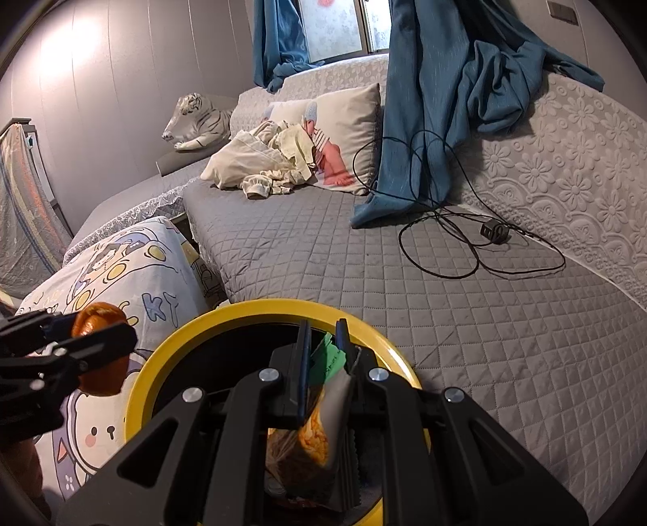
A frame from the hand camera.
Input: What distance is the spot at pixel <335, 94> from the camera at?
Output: 723 mm, roughly.
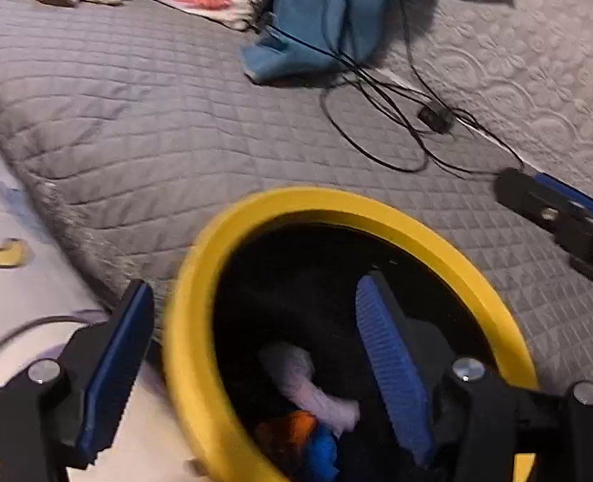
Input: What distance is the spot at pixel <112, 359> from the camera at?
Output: 84 mm, roughly.
